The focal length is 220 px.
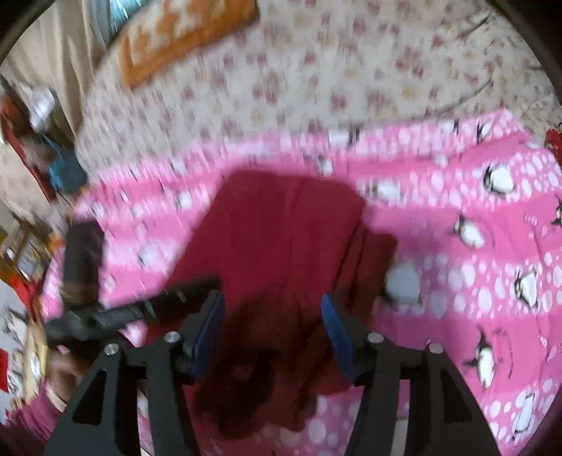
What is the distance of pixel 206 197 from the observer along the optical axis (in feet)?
1.275

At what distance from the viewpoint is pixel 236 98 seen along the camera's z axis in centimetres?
33.0

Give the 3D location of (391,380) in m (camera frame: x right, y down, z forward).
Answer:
(0.039, 0.047, 0.051)

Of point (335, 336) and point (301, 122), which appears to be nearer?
point (335, 336)

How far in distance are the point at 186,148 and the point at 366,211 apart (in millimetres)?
354

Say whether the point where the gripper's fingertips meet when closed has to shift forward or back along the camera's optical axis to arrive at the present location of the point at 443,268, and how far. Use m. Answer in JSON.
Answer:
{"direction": "forward", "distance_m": 0.024}

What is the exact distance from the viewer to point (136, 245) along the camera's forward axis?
1.259 feet

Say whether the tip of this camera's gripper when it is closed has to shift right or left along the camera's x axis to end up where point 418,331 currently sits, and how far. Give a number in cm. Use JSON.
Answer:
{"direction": "right", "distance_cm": 11.7}

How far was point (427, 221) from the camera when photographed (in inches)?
7.44

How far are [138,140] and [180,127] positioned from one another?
14.9 cm

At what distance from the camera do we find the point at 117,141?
17.85 inches

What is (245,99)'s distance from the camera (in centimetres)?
32.5

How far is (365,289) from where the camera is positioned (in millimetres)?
165

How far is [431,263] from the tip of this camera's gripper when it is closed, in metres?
0.153

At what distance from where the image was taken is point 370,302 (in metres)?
0.160

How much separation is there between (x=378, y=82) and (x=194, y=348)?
0.382m

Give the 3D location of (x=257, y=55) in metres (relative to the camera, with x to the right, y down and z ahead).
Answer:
(-0.026, -0.330, 0.283)

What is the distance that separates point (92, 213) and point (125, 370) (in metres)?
0.688

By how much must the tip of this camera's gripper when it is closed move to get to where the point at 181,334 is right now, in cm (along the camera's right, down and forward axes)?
(-3.8, 0.2, -5.2)

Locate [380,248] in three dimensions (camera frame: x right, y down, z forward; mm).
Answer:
(101, 9, 183)

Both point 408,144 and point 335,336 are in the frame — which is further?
point 408,144

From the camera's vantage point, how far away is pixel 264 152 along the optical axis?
0.333m

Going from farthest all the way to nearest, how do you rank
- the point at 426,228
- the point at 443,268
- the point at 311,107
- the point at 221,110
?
the point at 221,110
the point at 311,107
the point at 426,228
the point at 443,268

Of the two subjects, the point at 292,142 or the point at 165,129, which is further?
the point at 165,129

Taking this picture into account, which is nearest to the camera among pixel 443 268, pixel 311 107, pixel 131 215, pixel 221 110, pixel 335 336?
pixel 335 336

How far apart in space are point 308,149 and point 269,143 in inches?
2.60

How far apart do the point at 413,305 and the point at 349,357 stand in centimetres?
11.5
